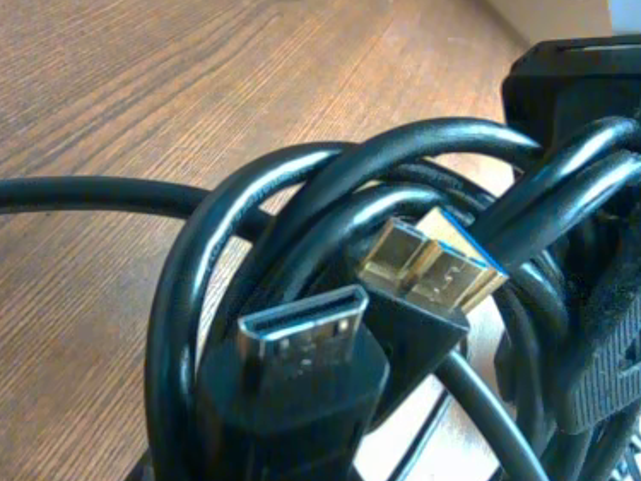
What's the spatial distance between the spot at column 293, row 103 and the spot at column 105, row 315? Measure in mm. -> 217 mm.
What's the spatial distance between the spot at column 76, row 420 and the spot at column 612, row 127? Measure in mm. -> 193 mm.
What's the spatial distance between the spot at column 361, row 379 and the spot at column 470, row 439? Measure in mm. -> 301 mm.
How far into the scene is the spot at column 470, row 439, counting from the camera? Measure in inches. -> 13.4 in.
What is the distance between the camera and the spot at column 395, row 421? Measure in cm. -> 30.6 cm.
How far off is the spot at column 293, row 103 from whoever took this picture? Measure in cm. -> 38.7 cm.
